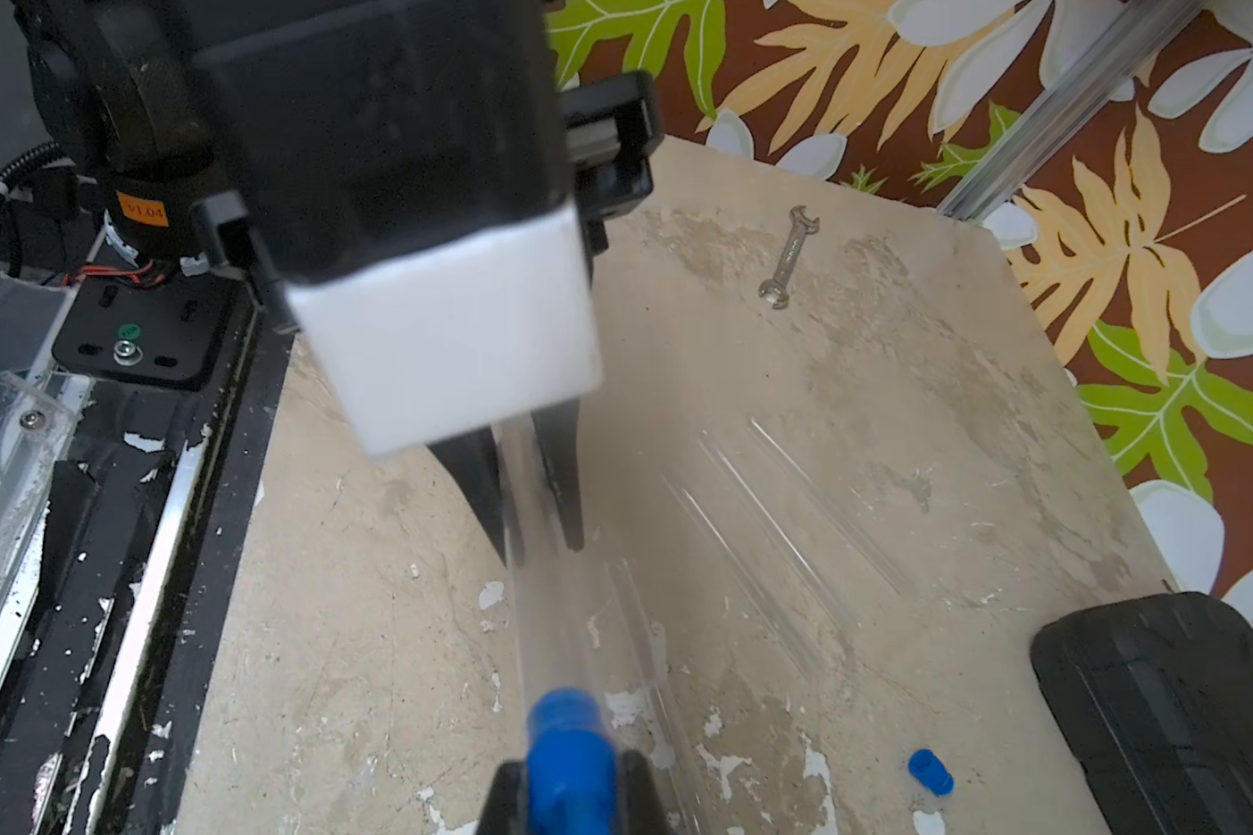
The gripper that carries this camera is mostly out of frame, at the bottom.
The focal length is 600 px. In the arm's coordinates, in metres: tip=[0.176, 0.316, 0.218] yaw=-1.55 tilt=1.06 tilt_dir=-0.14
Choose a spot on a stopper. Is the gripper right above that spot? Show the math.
Stopper: pixel (568, 801)
Where the gripper would land: (563, 796)
Error right in the image ≈ -0.003 m
Error up in the image ≈ -0.001 m
Image right, in the arm's axes = (cos(yaw), sin(yaw)) = (cos(-1.55), sin(-1.55)) = (0.021, -1.000)
Image up, in the arm's axes = (-sin(yaw), cos(yaw)) = (1.000, 0.021)
Move = error right · image right + error up · image up = -0.003 · (0.021, -1.000) + (-0.001) · (1.000, 0.021) = (-0.001, 0.003) m
New position = tip + move = (0.176, 0.316) + (-0.001, 0.003) = (0.175, 0.319) m
Length of the move = √((-0.001)² + 0.003²) = 0.003 m
Lined up (within 0.02 m)? 0.003 < 0.02, so yes
